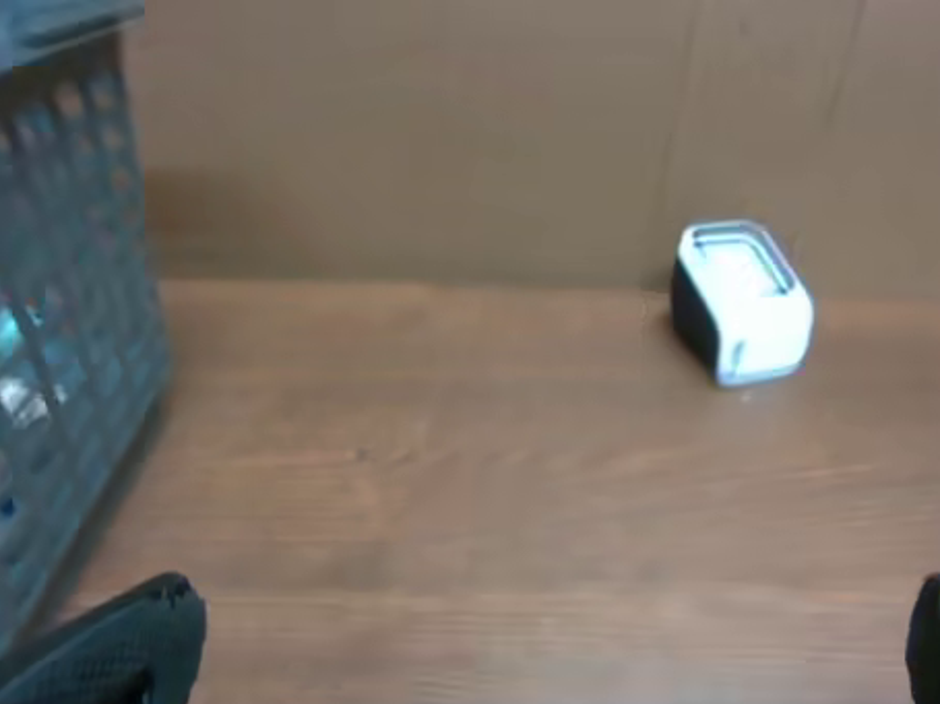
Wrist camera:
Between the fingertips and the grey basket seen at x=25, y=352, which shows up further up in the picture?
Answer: The grey basket seen at x=25, y=352
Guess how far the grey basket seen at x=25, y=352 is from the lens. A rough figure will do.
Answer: About 30 cm
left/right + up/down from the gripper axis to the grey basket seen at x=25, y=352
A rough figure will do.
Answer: Left 23 cm, down 5 cm
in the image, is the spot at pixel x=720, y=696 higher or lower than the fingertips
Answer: Lower
